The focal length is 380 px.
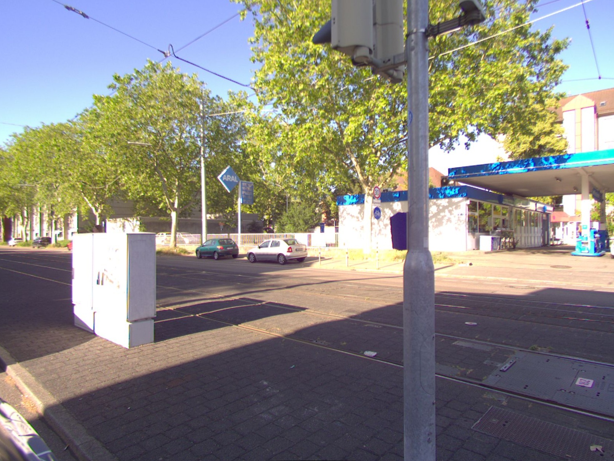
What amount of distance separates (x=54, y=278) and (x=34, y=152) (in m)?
38.0

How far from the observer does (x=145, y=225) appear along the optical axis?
151 feet

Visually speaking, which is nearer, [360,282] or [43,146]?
[360,282]

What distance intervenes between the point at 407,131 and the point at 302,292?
25.2 feet

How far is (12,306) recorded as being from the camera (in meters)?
7.87

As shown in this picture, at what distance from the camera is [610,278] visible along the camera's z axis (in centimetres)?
1240

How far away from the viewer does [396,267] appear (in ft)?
58.8

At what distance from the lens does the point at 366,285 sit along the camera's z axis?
34.1ft

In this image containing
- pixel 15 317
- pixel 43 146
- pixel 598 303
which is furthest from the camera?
pixel 43 146

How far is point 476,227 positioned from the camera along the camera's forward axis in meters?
24.8

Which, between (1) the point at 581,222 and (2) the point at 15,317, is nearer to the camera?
(2) the point at 15,317

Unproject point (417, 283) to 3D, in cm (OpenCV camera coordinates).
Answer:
(324, 152, 1115)

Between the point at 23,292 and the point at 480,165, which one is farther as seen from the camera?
the point at 480,165

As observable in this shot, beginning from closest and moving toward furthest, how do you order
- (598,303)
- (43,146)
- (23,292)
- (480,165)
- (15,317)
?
(15,317), (598,303), (23,292), (480,165), (43,146)

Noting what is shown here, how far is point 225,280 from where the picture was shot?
1189 cm

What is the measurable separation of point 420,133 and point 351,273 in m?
13.9

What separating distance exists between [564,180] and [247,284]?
22.4 meters

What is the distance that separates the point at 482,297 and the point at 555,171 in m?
16.2

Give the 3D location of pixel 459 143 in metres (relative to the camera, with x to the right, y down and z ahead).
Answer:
(8.38, -4.61, 20.78)

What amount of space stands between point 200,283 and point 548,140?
169ft

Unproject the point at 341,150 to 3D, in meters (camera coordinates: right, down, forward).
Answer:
(2.05, -4.58, 22.47)

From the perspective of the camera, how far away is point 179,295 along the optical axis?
9128 millimetres

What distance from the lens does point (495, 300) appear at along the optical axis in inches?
306
